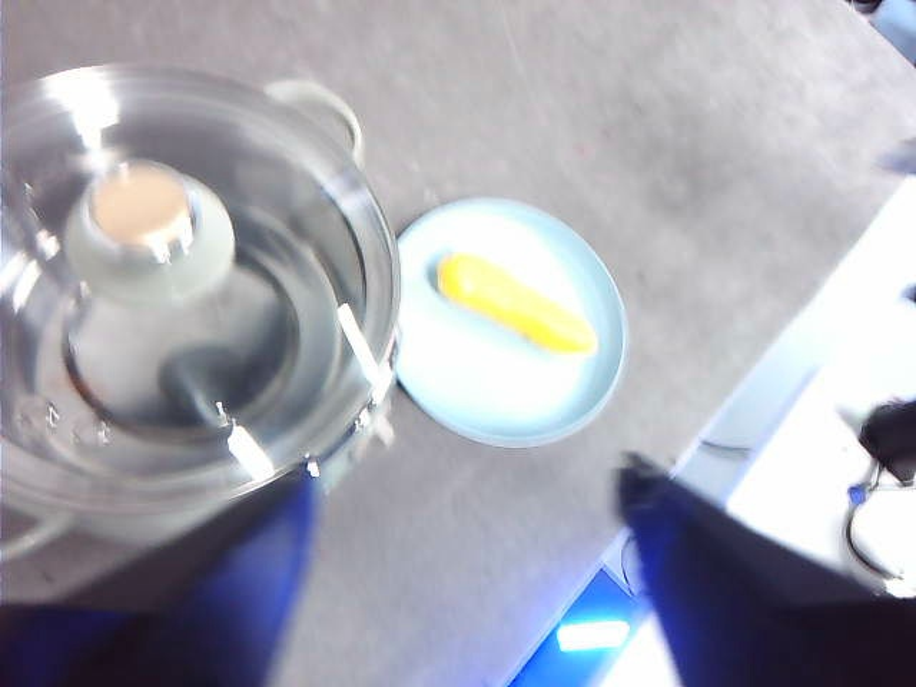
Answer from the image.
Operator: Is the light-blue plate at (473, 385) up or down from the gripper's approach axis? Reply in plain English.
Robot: For pointing at the light-blue plate at (473, 385), the required vertical shift in the tool frame is down.
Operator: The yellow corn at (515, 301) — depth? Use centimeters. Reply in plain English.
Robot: The distance from the camera to the yellow corn at (515, 301) is 49.1cm.
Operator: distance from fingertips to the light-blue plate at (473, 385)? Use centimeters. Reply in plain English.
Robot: The gap between the jaw tips and the light-blue plate at (473, 385) is about 35.5cm.
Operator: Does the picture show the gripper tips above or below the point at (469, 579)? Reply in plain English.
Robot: The gripper tips appear above the point at (469, 579) in the picture.
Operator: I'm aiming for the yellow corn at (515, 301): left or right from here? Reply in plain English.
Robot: To reach the yellow corn at (515, 301), the hand has to go right.
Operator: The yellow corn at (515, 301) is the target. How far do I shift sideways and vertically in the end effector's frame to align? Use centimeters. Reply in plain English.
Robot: In the gripper's frame, pointing the fingers straight at the yellow corn at (515, 301) calls for a shift of 3.5cm to the right and 7.0cm down.
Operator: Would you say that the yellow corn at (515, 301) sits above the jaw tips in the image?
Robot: Yes.
